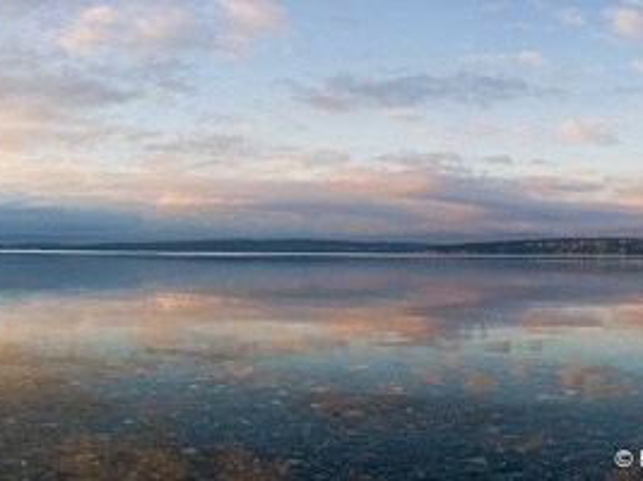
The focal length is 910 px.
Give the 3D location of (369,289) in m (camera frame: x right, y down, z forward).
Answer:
(3.09, 3.25, 60.34)

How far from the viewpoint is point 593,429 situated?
15.2 meters

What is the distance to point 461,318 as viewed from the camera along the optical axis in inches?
1421

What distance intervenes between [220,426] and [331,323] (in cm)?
1848

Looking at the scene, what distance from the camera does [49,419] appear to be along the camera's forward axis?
14826mm

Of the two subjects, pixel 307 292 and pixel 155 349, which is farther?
pixel 307 292

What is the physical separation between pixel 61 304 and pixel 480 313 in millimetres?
18968

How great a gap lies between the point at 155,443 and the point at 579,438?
21.4ft

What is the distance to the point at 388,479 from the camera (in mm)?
11921

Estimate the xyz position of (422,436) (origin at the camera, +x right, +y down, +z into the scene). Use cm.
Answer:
(155, 305, 1433)

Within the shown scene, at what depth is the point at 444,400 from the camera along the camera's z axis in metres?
17.4

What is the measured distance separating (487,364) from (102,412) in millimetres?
10421

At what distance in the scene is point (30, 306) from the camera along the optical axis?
131 ft

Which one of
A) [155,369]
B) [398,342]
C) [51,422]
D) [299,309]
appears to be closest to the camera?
[51,422]

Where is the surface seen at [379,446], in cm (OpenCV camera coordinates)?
(84, 306, 1365)

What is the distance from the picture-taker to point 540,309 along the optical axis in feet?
140

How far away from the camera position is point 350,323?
3312 cm

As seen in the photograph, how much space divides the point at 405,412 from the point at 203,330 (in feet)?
47.9

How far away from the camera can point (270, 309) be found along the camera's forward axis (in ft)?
132

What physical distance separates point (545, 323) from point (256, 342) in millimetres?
12880

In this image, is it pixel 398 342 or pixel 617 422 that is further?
pixel 398 342

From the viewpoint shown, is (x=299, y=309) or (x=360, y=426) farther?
(x=299, y=309)

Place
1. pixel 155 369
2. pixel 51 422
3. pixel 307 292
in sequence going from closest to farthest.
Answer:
pixel 51 422 → pixel 155 369 → pixel 307 292
